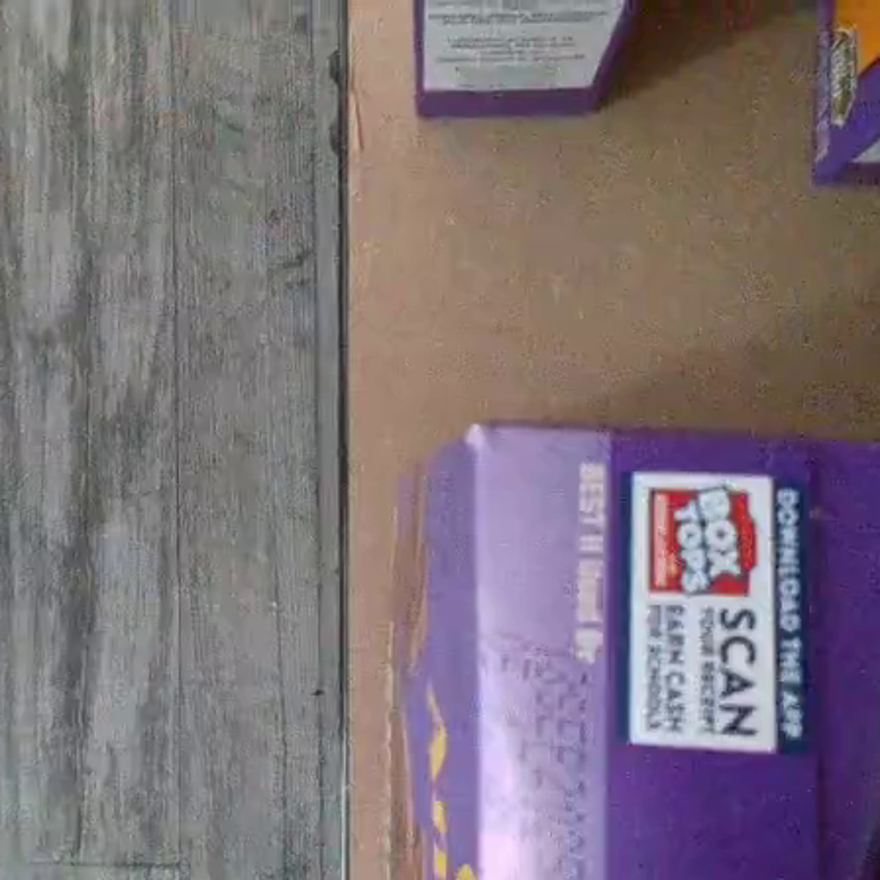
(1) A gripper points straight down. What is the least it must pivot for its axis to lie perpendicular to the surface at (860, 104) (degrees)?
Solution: 89
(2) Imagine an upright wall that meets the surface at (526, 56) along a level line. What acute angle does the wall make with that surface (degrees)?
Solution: 0
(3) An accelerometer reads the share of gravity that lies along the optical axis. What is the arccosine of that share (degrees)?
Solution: 2
